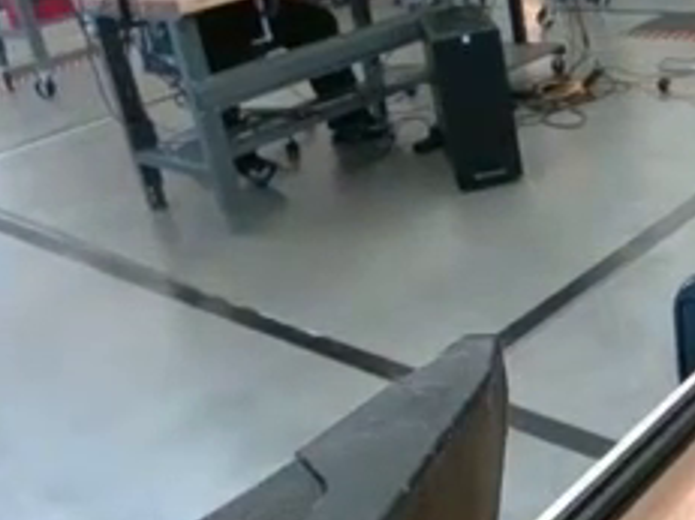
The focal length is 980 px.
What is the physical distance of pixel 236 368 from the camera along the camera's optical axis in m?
2.842

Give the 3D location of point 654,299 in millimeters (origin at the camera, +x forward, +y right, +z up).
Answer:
(2598, 838, -112)

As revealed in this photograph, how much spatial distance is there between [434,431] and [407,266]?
309.5 centimetres

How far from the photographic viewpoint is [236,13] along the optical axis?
12.184ft

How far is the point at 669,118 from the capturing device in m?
3.874

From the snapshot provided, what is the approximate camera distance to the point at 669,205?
3106mm

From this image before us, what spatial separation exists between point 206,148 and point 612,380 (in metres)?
1.910

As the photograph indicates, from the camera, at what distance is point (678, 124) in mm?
3780

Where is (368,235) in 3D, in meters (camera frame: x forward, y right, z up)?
(3.476, 0.083, 0.084)

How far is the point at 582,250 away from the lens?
296.0 cm

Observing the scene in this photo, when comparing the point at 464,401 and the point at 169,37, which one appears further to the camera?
the point at 169,37

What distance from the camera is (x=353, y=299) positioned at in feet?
9.956

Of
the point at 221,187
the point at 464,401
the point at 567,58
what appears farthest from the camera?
the point at 567,58

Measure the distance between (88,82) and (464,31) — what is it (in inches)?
132.13

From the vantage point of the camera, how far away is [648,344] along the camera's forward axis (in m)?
2.399

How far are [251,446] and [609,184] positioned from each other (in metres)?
1.630

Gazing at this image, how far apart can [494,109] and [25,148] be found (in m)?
2.876

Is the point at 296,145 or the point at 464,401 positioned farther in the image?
the point at 296,145

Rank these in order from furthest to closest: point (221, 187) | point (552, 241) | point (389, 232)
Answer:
point (221, 187) → point (389, 232) → point (552, 241)

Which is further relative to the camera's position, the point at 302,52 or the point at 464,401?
the point at 302,52

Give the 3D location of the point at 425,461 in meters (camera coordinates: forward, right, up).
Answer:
(0.076, 0.006, -0.015)

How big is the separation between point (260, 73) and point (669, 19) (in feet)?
9.127

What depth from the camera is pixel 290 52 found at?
3634 millimetres
